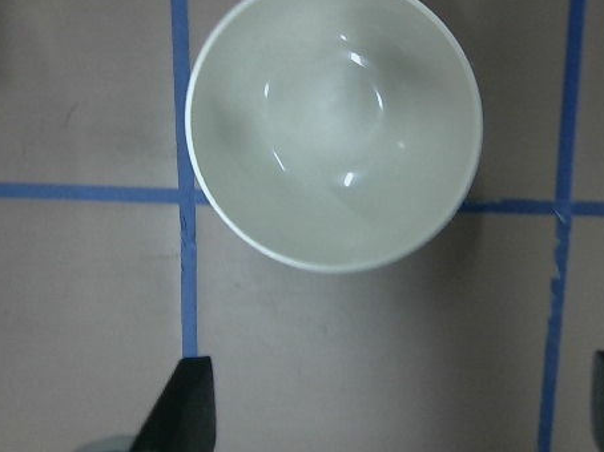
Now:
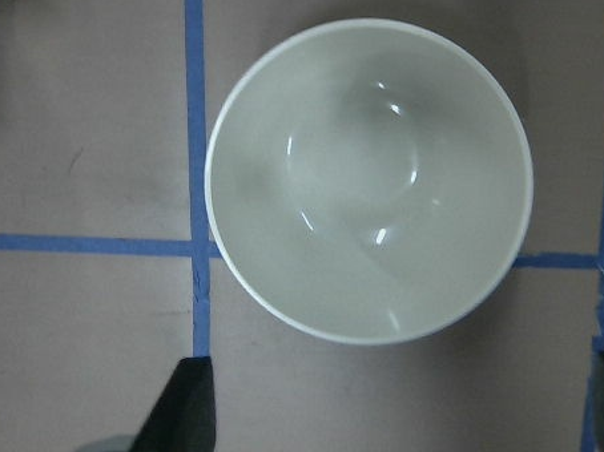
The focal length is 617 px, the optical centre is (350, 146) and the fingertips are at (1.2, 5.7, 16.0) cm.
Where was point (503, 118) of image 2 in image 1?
[457, 68]
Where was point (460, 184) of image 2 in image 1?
[420, 130]
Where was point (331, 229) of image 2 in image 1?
[305, 173]
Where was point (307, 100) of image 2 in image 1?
[282, 50]
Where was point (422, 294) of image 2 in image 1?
[385, 230]
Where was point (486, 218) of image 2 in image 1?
[441, 159]
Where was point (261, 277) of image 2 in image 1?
[241, 214]
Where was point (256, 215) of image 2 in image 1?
[236, 158]
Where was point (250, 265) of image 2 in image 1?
[231, 203]
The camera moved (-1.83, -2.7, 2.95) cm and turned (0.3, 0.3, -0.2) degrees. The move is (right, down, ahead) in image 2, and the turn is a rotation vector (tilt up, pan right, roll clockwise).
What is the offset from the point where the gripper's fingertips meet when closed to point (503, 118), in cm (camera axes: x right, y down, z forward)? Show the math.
In image 1: (457, 68)
Lens distortion: small
Without the rotation = (457, 68) rotated by (-0.3, -0.3, 0.2) degrees = (454, 72)
Disparity in x = 454 - 503 = -49 px
Pixels from centre = 454 - 350 = 104 px
Depth = (focal length · move right - pixels from centre · move ahead) / disparity = (617 · (-1.83) - 104 · 2.95) / (-49) = (-1129.11 - 306.8) / (-49) = -1435.91 / (-49) = 29.3 cm
Right of the camera = (x - centre x) · depth / focal length = (503 - 350) · 29.3 / 617 = 7.3 cm
Down from the camera = (y - centre y) · depth / focal length = (118 - 146) · 29.3 / 617 = -1.3 cm
Offset = (right, down, depth) - fingertips = (7.3, -1.3, 29.3) - (1.2, 5.7, 16.0) = (6.1, -7.0, 13.3) cm
Would the fingertips close on that exact spot? no
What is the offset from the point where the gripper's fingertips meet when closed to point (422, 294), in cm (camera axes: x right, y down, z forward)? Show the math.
In image 1: (385, 230)
Lens distortion: small
Without the rotation = (385, 230) rotated by (-0.3, -0.3, 0.2) degrees = (381, 233)
Disparity in y = 233 - 294 = -61 px
Pixels from centre = 233 - 146 = 87 px
Depth = (focal length · move down - pixels from centre · move ahead) / disparity = (617 · (-2.7) - 87 · 2.95) / (-61) = (-1665.9 - 256.65) / (-61) = -1922.55 / (-61) = 31.5 cm
Right of the camera = (x - centre x) · depth / focal length = (422 - 350) · 31.5 / 617 = 3.7 cm
Down from the camera = (y - centre y) · depth / focal length = (294 - 146) · 31.5 / 617 = 7.6 cm
Offset = (right, down, depth) - fingertips = (3.7, 7.6, 31.5) - (1.2, 5.7, 16.0) = (2.5, 1.9, 15.5) cm
Would the fingertips close on that exact spot? no
